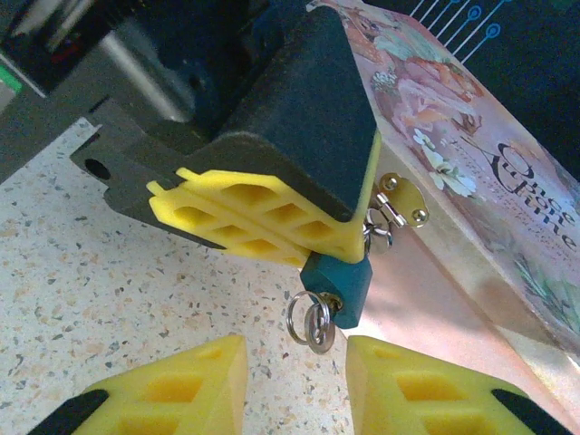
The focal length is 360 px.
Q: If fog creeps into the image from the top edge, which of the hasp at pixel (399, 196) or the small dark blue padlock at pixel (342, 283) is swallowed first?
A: the hasp
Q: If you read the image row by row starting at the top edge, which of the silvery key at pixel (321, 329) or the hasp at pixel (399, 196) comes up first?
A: the hasp
